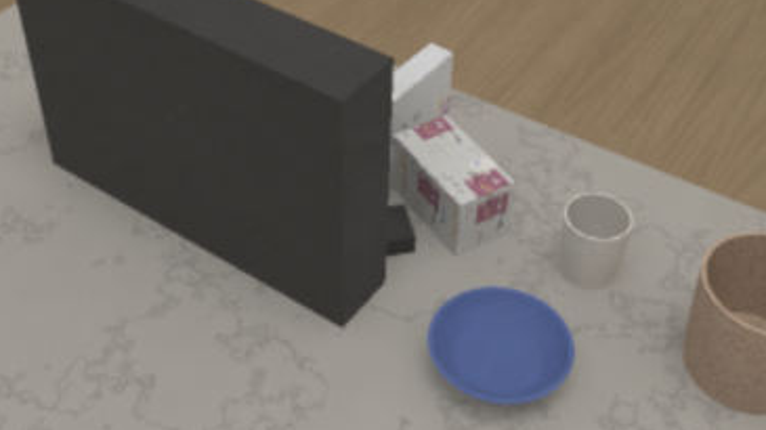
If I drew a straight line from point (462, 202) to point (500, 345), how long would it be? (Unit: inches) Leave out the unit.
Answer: 3
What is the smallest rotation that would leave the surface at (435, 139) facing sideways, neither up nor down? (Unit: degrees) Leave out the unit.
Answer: 90
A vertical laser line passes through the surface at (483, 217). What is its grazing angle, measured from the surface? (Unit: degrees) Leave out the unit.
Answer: 0
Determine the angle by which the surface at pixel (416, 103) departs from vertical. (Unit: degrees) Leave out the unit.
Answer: 0
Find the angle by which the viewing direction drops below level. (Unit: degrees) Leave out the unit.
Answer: 45
